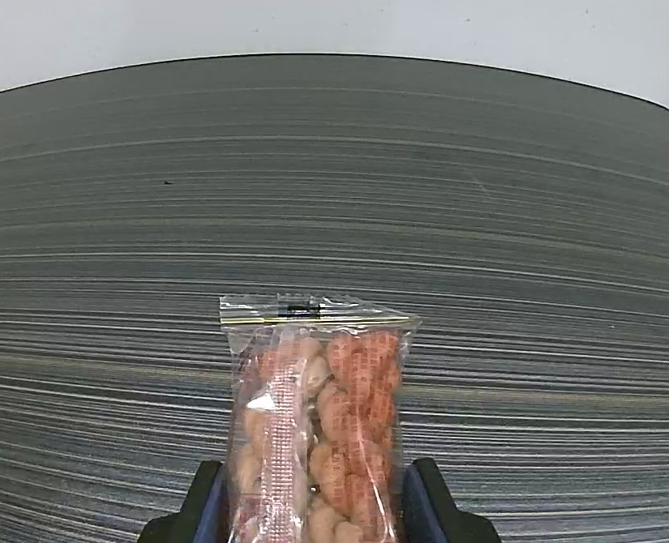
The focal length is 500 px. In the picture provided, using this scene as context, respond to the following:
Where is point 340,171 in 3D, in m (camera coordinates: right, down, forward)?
(0.003, -0.055, 0.269)

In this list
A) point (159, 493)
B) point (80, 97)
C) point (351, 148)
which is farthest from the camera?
point (80, 97)

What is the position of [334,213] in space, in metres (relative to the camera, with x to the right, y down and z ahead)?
(0.000, -0.028, 0.243)

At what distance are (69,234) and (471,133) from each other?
0.247m

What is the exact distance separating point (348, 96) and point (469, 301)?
0.649ft

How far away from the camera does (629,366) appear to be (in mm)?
184

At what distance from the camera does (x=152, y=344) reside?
185 millimetres

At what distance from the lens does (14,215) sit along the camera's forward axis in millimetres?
248

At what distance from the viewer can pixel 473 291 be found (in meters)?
0.210

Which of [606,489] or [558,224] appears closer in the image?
[606,489]

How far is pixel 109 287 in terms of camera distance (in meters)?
0.207

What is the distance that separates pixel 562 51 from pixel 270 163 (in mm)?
283

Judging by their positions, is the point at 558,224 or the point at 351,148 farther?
the point at 351,148

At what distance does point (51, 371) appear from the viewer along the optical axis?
0.570 ft

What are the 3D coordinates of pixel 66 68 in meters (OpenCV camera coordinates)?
(-0.247, -0.202, 0.397)

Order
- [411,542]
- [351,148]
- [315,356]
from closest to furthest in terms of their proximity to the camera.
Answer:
[411,542]
[315,356]
[351,148]

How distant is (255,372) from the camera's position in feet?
0.376

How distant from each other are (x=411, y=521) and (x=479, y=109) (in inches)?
12.13

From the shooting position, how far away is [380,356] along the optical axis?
4.60 inches

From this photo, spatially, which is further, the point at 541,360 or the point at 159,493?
the point at 541,360

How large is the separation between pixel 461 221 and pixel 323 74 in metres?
0.195

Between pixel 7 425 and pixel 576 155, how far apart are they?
350mm

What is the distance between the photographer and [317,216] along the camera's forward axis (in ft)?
0.792
